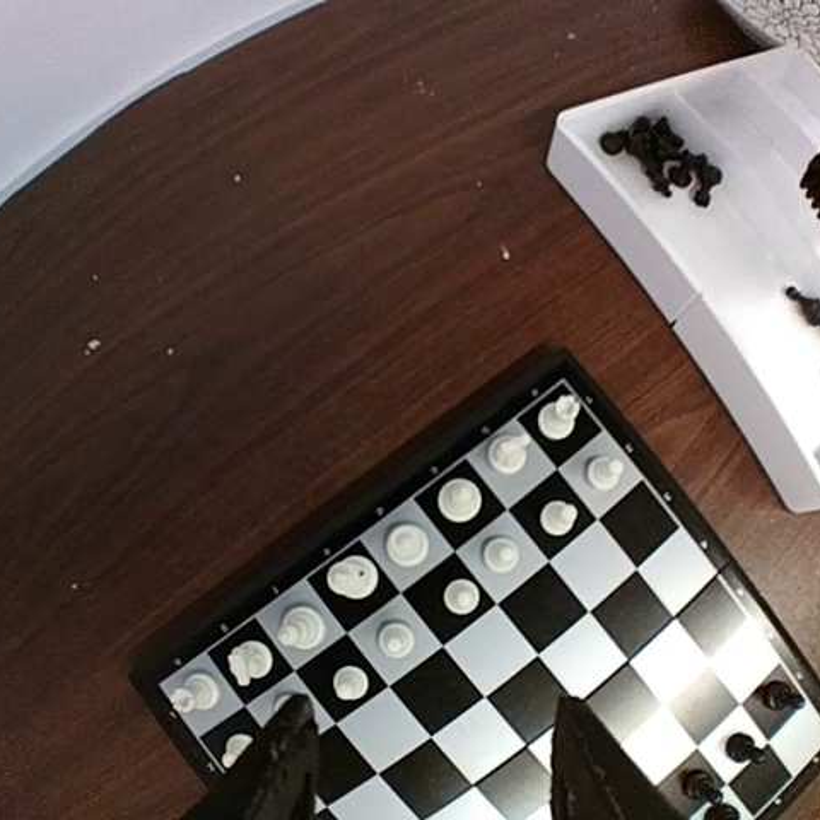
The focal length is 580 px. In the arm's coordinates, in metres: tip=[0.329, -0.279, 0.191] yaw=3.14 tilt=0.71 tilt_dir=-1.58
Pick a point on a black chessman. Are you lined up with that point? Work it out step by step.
Black chessman: pixel (743, 750)
Going straight down, the gripper lands at: (434, 644)
Gap right in the picture ≈ 0.158 m
Gap up in the picture ≈ -0.068 m
Picture right, in the arm's axes = (cos(yaw), sin(yaw)) = (cos(3.14), sin(3.14)) = (-1.000, 0.002)
Picture up, in the arm's axes = (-sin(yaw), cos(yaw)) = (-0.002, -1.000)
Move = gap right * picture right + gap up * picture up = 0.158 * (-1.000, 0.002) + (-0.068) * (-0.002, -1.000) = (-0.158, 0.068) m
Target = tip + move = (0.329, -0.279) + (-0.158, 0.068) = (0.171, -0.211) m
Length of the move = sqrt((-0.158)^2 + 0.068^2) = 0.172 m
Lined up (within 0.02 m)? 0.172 >= 0.02, so no
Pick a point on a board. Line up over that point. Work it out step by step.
Board: pixel (629, 614)
Going straight down, the gripper lands at: (434, 644)
Gap right in the picture ≈ 0.093 m
Gap up in the picture ≈ 0.011 m
Picture right, in the arm's axes = (cos(yaw), sin(yaw)) = (cos(3.14), sin(3.14)) = (-1.000, 0.002)
Picture up, in the arm's axes = (-sin(yaw), cos(yaw)) = (-0.002, -1.000)
Move = gap right * picture right + gap up * picture up = 0.093 * (-1.000, 0.002) + 0.011 * (-0.002, -1.000) = (-0.093, -0.011) m
Target = tip + move = (0.329, -0.279) + (-0.093, -0.011) = (0.236, -0.290) m
Length of the move = sqrt((-0.093)^2 + (-0.011)^2) = 0.094 m
Lined up to begin with (within 0.02 m)? 0.094 >= 0.02, so no
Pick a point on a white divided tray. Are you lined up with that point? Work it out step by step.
White divided tray: pixel (716, 265)
Going straight down, the gripper lands at: (434, 644)
Gap right in the picture ≈ 0.174 m
Gap up in the picture ≈ 0.210 m
Picture right, in the arm's axes = (cos(yaw), sin(yaw)) = (cos(3.14), sin(3.14)) = (-1.000, 0.002)
Picture up, in the arm's axes = (-sin(yaw), cos(yaw)) = (-0.002, -1.000)
Move = gap right * picture right + gap up * picture up = 0.174 * (-1.000, 0.002) + 0.210 * (-0.002, -1.000) = (-0.174, -0.210) m
Target = tip + move = (0.329, -0.279) + (-0.174, -0.210) = (0.155, -0.489) m
Length of the move = sqrt((-0.174)^2 + (-0.210)^2) = 0.273 m
Lined up (within 0.02 m)? 0.273 >= 0.02, so no
